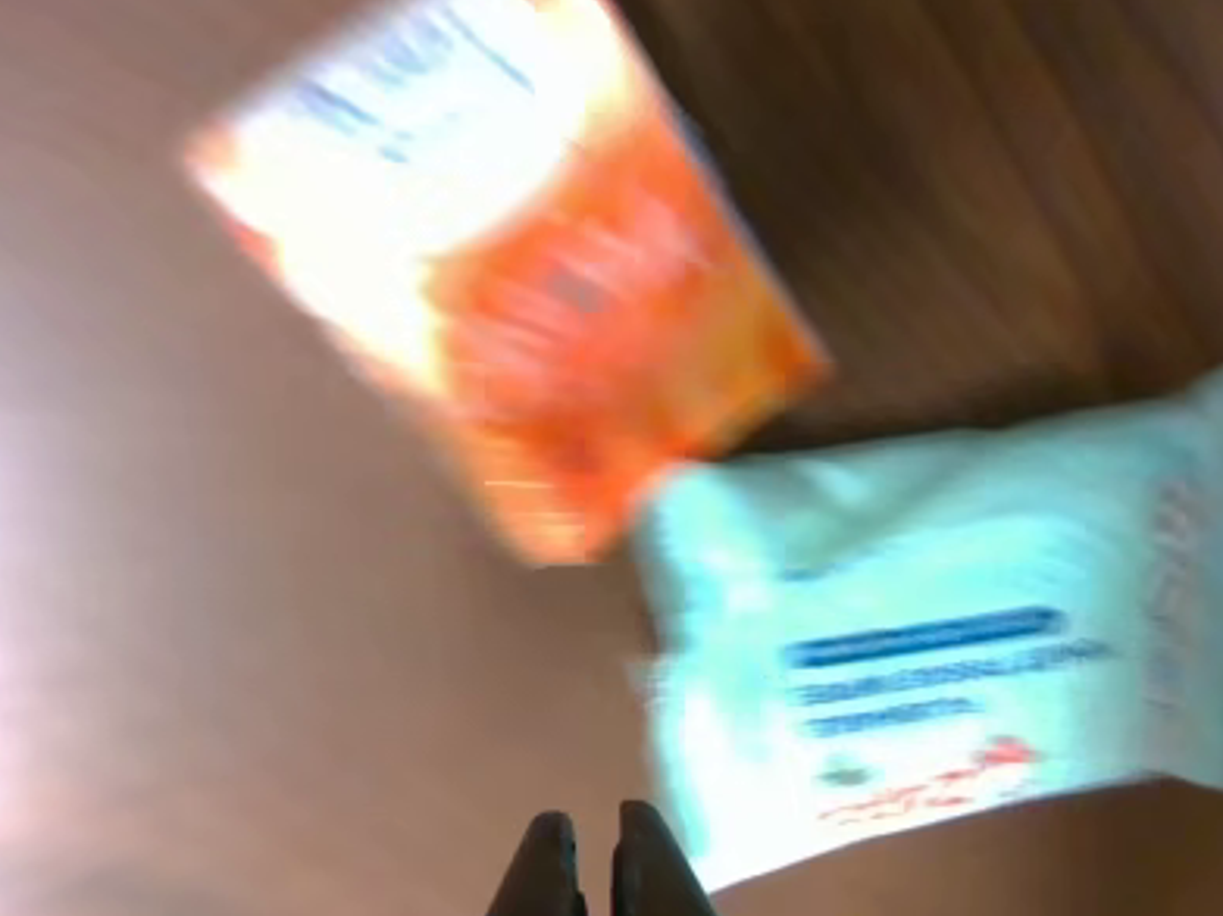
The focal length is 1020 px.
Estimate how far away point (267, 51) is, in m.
0.148
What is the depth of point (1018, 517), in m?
0.180
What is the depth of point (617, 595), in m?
0.187
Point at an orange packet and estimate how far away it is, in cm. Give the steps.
Position in the image: (455, 179)
Endpoints: (357, 26), (676, 463)
Span in the image = √((676 - 357)² + (463 - 26)²) = 541 px
Real span ≈ 7.2 cm
Depth = focal length × real span / span in the image = 1020 × 7.2 / 541 = 13.6 cm
